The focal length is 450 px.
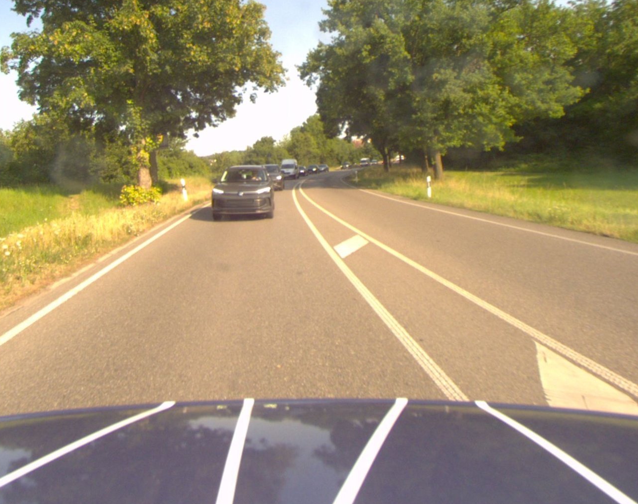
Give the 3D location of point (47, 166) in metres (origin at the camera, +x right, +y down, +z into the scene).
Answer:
(-19.90, -5.96, 29.66)

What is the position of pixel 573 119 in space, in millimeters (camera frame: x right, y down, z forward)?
(27353, -14936, 53202)

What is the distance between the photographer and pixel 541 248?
30.5ft

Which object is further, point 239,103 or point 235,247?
point 239,103

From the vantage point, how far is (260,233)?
37.2 ft

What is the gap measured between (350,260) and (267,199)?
6.02 metres

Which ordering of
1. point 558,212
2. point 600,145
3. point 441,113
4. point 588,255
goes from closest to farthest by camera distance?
point 588,255
point 558,212
point 441,113
point 600,145

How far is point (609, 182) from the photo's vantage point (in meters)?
30.9

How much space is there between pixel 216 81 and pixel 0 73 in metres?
7.96

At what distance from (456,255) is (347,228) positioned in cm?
384

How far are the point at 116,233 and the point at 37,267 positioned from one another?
3.35 meters

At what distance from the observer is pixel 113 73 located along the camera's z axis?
1312 cm

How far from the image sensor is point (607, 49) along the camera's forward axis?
148 feet

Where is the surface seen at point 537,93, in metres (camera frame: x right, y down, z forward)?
(12.59, -9.53, 28.00)

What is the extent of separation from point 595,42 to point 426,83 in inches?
1124

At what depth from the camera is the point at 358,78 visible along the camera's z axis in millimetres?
28131

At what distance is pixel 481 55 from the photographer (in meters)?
26.3

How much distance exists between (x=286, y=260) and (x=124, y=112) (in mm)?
12759

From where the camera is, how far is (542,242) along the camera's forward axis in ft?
32.8

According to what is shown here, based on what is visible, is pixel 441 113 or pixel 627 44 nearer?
pixel 441 113

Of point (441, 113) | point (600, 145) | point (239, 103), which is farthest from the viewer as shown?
point (600, 145)

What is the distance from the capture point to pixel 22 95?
18643 millimetres

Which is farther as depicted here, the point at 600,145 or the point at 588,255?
the point at 600,145
